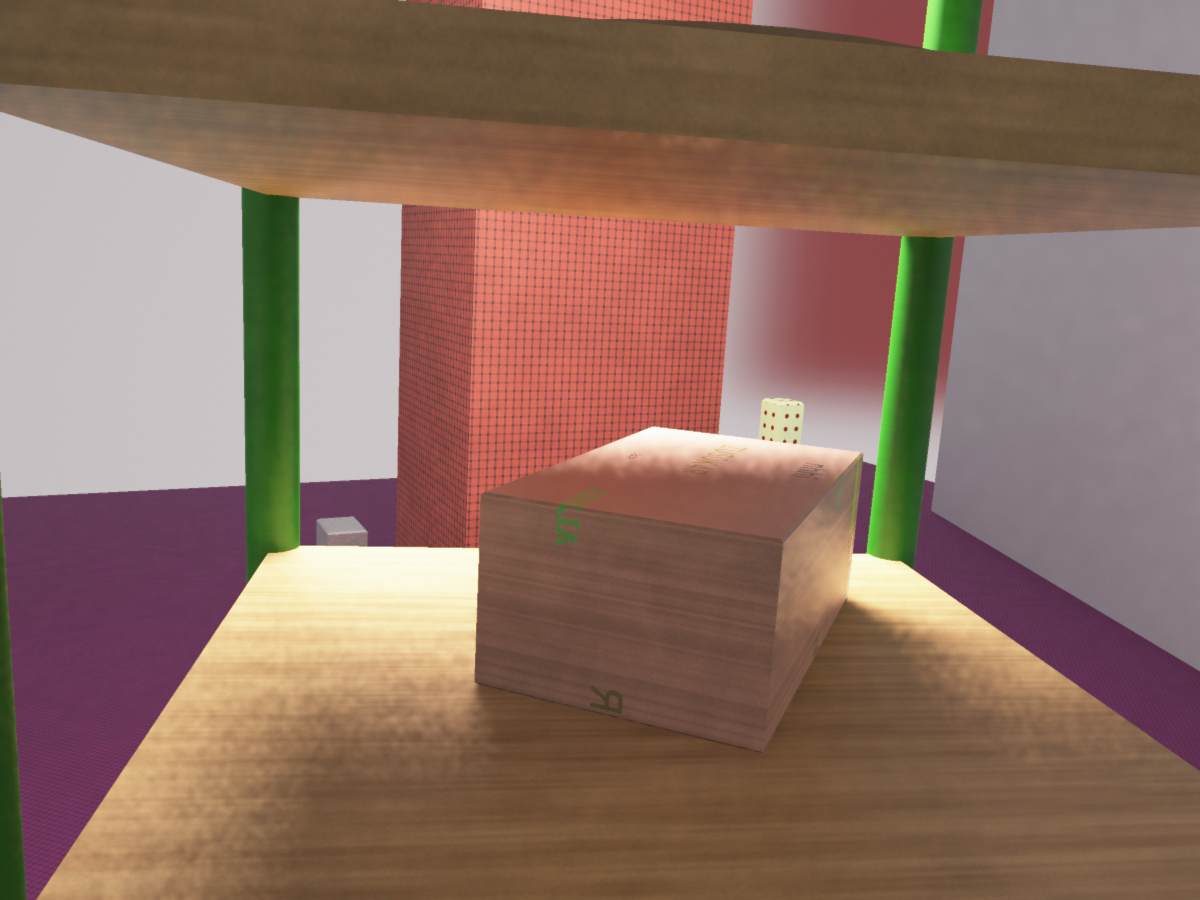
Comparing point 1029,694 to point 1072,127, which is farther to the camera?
point 1029,694

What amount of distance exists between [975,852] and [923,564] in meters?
3.776

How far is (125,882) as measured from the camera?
0.183m

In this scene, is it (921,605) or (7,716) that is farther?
(921,605)

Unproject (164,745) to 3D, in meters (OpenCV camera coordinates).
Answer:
(-0.105, 0.071, 0.233)

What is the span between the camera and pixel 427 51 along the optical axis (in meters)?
0.130

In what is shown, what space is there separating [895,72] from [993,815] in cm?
16.8

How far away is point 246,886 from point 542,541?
0.109 metres

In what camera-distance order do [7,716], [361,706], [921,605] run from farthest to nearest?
[921,605] > [361,706] > [7,716]

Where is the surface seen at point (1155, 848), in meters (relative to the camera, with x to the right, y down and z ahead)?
(0.122, 0.088, 0.213)

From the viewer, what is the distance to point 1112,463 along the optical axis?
3301mm

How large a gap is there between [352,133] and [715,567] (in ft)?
0.446

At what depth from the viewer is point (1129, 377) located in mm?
3228

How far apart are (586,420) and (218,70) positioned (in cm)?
132.1

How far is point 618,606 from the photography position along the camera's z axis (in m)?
0.254

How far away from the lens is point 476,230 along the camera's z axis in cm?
131.6

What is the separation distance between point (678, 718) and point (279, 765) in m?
0.099

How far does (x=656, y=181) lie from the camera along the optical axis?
21.2 cm

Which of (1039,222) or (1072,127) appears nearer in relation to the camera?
(1072,127)

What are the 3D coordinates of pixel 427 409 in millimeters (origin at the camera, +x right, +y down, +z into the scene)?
(-274, -64, 1541)

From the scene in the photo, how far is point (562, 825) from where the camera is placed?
0.686ft

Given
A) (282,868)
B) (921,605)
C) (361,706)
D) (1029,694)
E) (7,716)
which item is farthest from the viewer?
(921,605)

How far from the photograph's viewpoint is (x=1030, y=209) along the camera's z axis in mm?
230
